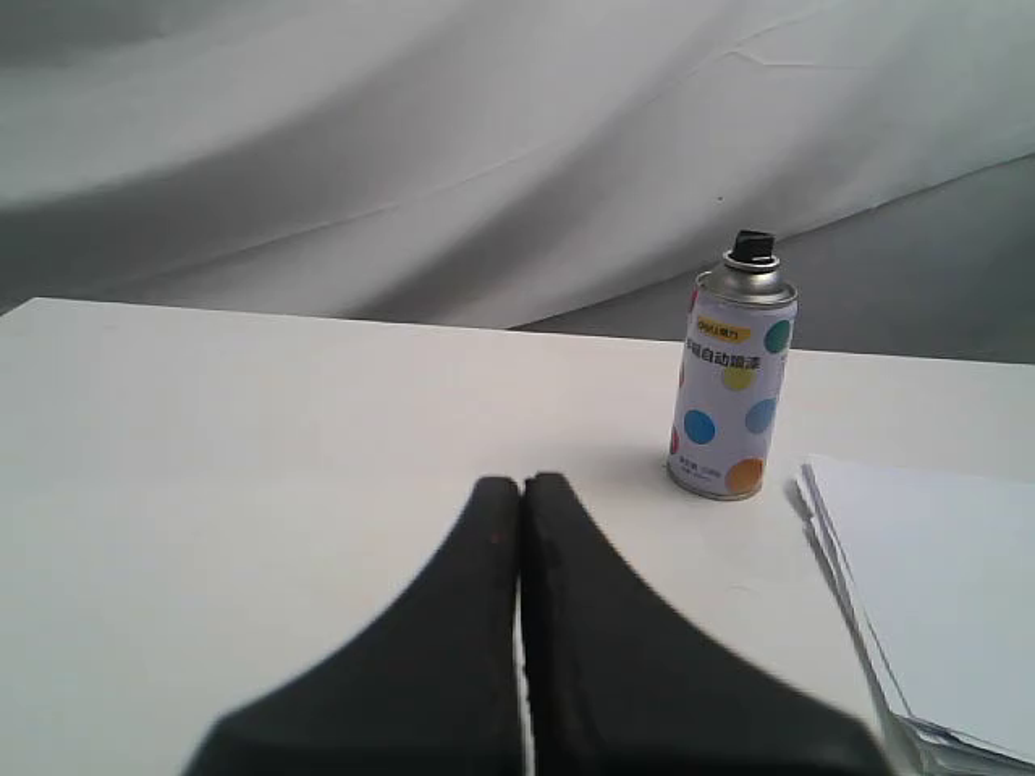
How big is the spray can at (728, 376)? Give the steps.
Real size ≈ 16.1 cm
Edge pixels: (705, 494), (758, 233)
Size in the image = √((758 - 705)² + (494 - 233)²) = 266 px
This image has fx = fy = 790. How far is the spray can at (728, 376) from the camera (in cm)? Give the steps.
Depth = focal length × real size / size in the image = 790 × 16.1 / 266 = 47.8 cm
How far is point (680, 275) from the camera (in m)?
0.95
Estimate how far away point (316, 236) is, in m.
0.92
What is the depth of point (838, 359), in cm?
69.4
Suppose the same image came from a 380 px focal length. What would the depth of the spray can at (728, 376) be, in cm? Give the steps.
Depth = focal length × real size / size in the image = 380 × 16.1 / 266 = 23.0 cm
